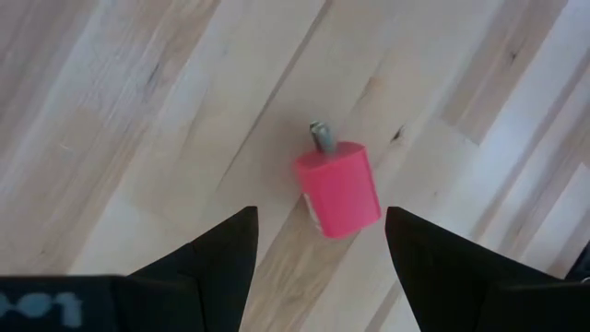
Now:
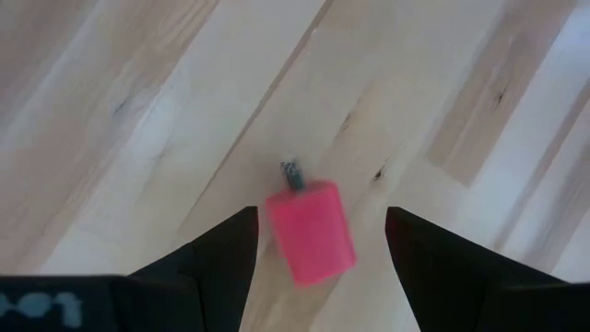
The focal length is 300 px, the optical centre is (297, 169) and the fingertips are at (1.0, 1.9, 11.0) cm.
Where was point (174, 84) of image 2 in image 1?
[202, 52]
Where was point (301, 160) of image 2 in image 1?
[327, 122]
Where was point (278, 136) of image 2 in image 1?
[304, 100]
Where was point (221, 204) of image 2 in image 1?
[254, 167]
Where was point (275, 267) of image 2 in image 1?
[303, 224]
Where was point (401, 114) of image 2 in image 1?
[419, 77]
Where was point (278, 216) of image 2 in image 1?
[307, 175]
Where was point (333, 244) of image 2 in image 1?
[362, 200]
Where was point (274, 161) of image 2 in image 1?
[302, 123]
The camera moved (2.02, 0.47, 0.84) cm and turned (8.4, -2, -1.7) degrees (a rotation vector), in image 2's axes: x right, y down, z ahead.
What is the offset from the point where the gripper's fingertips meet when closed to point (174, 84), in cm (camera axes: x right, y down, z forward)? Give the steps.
Same point in image 1: (202, 52)
Lens distortion: small
Corrected for the turn = (202, 52) rotated by (-8.4, 2, 1.7) degrees = (220, 99)
Disparity in x = 220 - 174 = 46 px
Pixels from centre = 220 - 297 = -77 px
Depth = (focal length * move right - pixels from centre * move ahead) / disparity = (300 * 2.02 - (-77) * 0.84) / 46 = (606 - (-64.68)) / 46 = 670.68 / 46 = 14.6 cm
Right of the camera = (x - centre x) * depth / focal length = (174 - 297) * 14.6 / 300 = -6.0 cm
Down from the camera = (y - centre y) * depth / focal length = (84 - 169) * 14.6 / 300 = -4.1 cm
Offset = (right, down, depth) - fingertips = (-6.0, -4.1, 14.6) - (1.0, 1.9, 11.0) = (-7.0, -6.0, 3.6) cm
Between the fingers? no
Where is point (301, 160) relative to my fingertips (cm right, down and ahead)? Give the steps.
Same point in image 1: (327, 122)
Lens distortion: small
Corrected for the turn = (327, 122) rotated by (-8.4, 2, 1.7) degrees = (338, 167)
Disparity in x = 338 - 301 = 37 px
Pixels from centre = 338 - 297 = 41 px
Depth = (focal length * move right - pixels from centre * move ahead) / disparity = (300 * 2.02 - 41 * 0.84) / 37 = (606 - 34.44) / 37 = 571.56 / 37 = 15.4 cm
Right of the camera = (x - centre x) * depth / focal length = (301 - 297) * 15.4 / 300 = 0.2 cm
Down from the camera = (y - centre y) * depth / focal length = (160 - 169) * 15.4 / 300 = -0.5 cm
Offset = (right, down, depth) - fingertips = (0.2, -0.5, 15.4) - (1.0, 1.9, 11.0) = (-0.8, -2.4, 4.4) cm
Between the fingers? no
